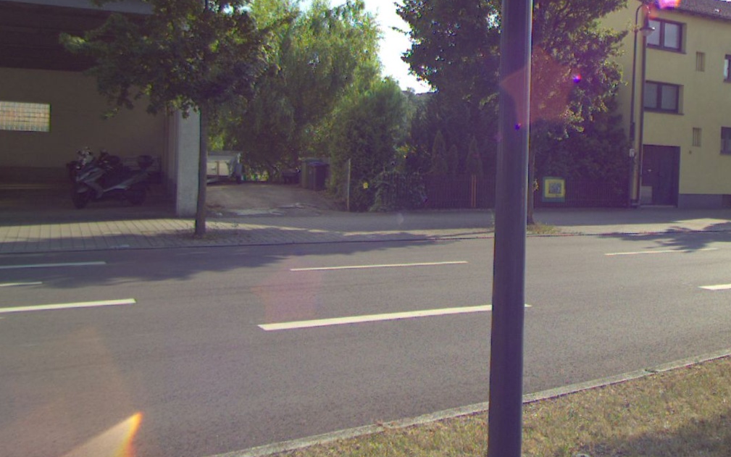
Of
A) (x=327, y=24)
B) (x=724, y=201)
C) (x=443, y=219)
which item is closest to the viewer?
(x=443, y=219)

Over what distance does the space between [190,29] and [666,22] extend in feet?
62.2

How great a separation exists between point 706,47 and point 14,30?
23.9 meters

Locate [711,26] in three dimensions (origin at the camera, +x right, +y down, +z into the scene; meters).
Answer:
(13.15, -7.38, 25.43)

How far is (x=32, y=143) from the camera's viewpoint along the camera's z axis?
3426cm

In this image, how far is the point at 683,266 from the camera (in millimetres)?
10555

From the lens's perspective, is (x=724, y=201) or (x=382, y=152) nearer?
(x=382, y=152)

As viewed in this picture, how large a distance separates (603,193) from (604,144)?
1.68m

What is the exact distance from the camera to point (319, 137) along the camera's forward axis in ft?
93.6

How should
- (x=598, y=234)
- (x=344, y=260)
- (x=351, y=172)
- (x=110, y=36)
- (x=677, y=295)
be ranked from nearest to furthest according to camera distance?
(x=677, y=295), (x=344, y=260), (x=110, y=36), (x=598, y=234), (x=351, y=172)

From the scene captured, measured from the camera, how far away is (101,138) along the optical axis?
35.1 metres

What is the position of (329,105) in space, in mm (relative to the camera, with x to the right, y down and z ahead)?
(-1413, -4741, 28687)

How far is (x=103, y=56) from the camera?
1451 centimetres

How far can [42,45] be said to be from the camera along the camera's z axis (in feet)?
89.9

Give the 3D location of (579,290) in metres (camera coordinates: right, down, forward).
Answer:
(2.60, 0.73, 8.49)

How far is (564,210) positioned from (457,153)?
639 cm

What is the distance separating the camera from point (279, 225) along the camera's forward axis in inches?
618

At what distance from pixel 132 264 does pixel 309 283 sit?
3.18 m

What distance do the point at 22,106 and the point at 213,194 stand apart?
18.2 m

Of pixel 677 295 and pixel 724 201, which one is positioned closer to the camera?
pixel 677 295

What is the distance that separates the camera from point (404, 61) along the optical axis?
16732 millimetres

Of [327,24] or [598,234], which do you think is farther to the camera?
[327,24]

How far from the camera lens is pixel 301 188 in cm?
2380
